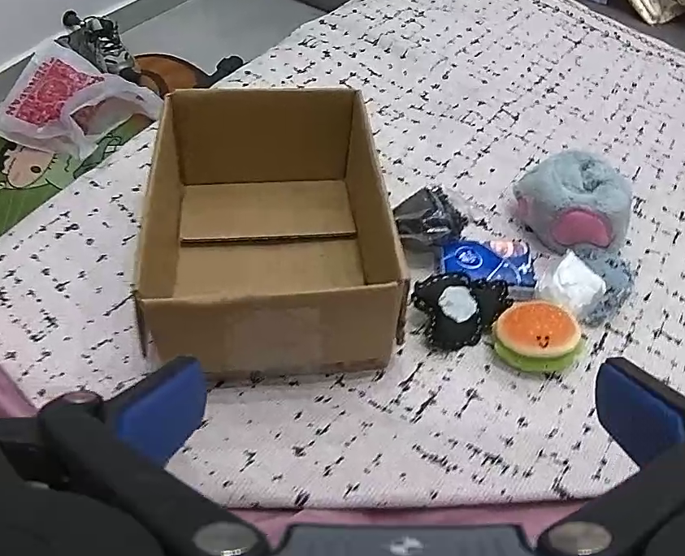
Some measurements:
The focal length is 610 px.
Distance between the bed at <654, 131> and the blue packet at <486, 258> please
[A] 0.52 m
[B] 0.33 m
[B] 0.33 m
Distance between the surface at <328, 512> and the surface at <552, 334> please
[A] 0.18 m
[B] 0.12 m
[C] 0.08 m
[A] 0.18 m
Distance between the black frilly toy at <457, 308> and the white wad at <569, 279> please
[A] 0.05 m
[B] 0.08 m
[B] 0.08 m
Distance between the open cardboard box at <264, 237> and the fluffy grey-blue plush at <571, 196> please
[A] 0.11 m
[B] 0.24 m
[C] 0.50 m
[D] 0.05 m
[B] 0.24 m
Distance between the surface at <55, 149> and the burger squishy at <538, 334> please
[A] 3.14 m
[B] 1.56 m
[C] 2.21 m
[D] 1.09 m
[D] 1.09 m
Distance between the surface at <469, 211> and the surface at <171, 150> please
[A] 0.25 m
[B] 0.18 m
[A] 0.25 m
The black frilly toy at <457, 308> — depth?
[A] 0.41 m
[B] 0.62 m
[A] 0.41 m
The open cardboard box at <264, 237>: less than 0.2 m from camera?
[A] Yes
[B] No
[B] No
